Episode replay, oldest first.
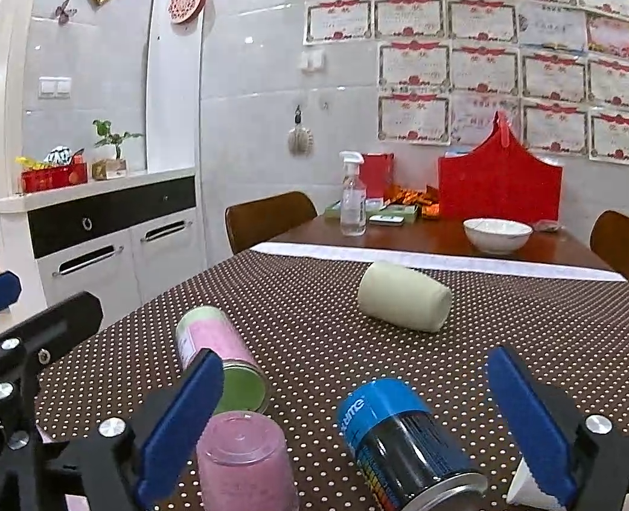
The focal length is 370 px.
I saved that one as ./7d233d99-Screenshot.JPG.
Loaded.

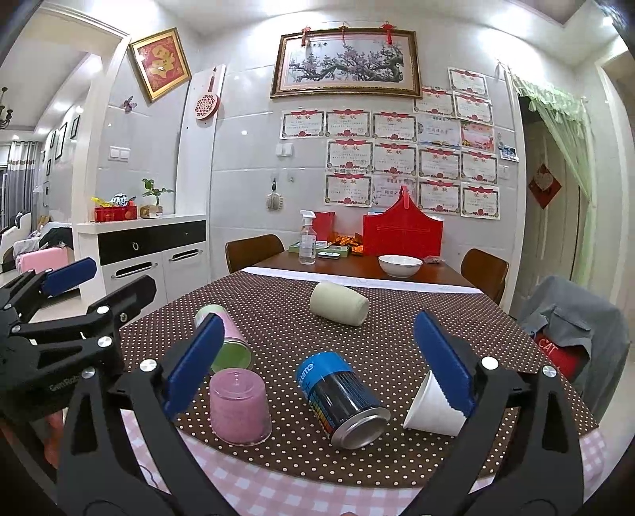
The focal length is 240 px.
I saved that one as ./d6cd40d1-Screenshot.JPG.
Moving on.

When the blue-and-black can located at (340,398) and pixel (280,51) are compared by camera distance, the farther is pixel (280,51).
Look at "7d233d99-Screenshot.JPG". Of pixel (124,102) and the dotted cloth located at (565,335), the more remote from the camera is pixel (124,102).
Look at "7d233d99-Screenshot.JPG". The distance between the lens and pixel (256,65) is 1.458 m.
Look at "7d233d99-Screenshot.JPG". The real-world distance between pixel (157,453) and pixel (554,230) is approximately 1.187 m.
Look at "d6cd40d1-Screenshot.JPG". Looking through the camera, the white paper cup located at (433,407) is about 0.187 m away.
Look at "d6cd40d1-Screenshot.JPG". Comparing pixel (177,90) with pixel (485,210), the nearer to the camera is pixel (485,210).
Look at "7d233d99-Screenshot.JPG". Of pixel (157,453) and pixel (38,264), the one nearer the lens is pixel (157,453).
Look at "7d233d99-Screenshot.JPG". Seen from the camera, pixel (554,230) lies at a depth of 0.970 m.
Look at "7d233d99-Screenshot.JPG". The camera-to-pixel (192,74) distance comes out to 1.555 m.
